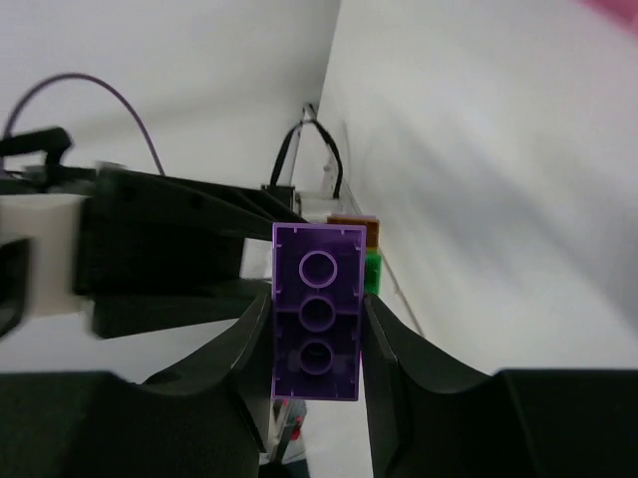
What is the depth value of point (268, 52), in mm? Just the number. 807
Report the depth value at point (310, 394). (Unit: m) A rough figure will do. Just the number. 0.14
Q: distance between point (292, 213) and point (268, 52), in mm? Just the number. 687
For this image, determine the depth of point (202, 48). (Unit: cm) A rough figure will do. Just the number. 77
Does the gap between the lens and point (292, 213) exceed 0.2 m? Yes
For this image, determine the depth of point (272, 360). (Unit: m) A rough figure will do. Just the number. 0.13
